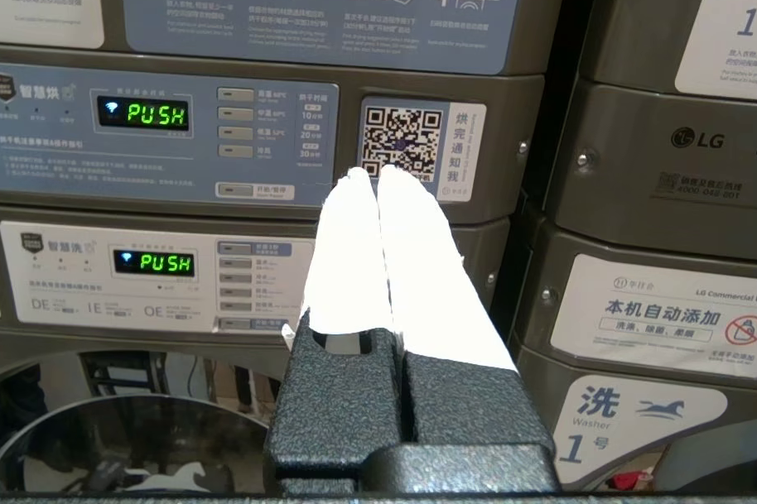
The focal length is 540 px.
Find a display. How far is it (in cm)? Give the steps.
Location: (157, 113)
Edge pixels: (98, 110), (188, 115)
Span in pixels = sqrt((188 - 98)^2 + (115 - 110)^2) = 90 px
Real span ≈ 6.9 cm
Depth = focal length * real span / span in pixels = 540 * 6.9 / 90 = 41.4 cm
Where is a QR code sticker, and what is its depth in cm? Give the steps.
Location: (400, 132)
Edge pixels: (363, 139), (438, 147)
Span in pixels = sqrt((438 - 363)^2 + (147 - 139)^2) = 75 px
Real span ≈ 6.2 cm
Depth = focal length * real span / span in pixels = 540 * 6.2 / 75 = 44.6 cm
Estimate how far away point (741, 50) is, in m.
0.389
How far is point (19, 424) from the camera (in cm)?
57.3
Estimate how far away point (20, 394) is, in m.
0.553
